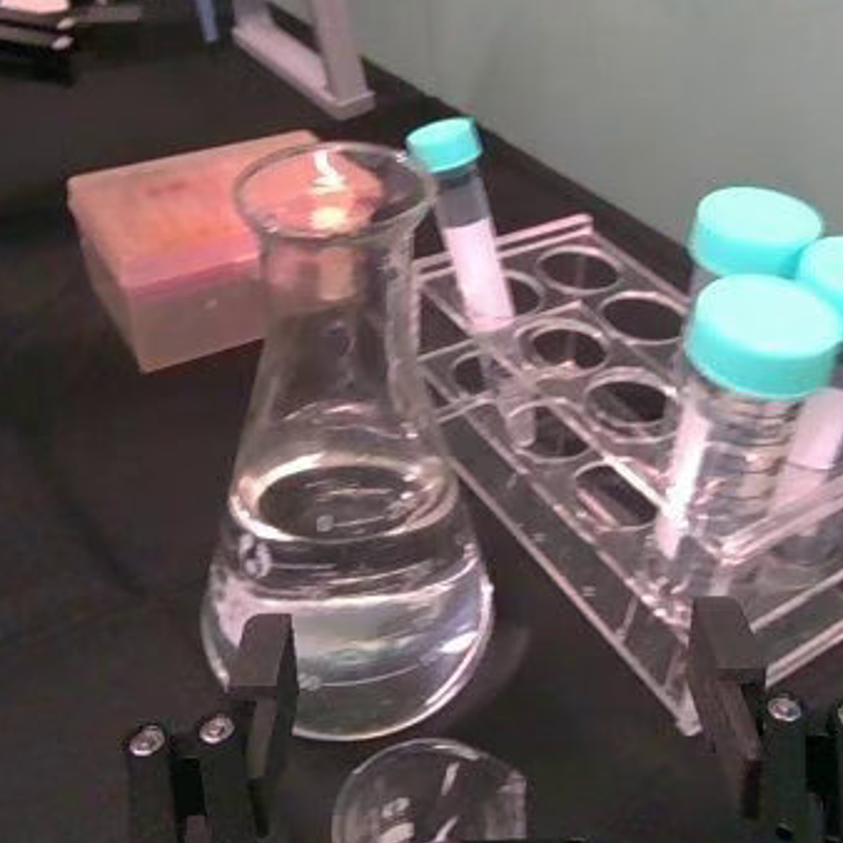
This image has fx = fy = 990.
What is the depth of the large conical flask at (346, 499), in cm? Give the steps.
Physical span ≈ 15.7 cm
Opposite edges: (346, 143), (346, 737)
Apparent span = 737 − 143 = 594 px
Distance from the camera = focal length × physical span ÷ apparent span = 990 × 15.7 ÷ 594 = 26.2 cm
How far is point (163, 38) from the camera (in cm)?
73.5
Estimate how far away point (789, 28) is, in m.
0.740
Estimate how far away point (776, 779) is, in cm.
12.3
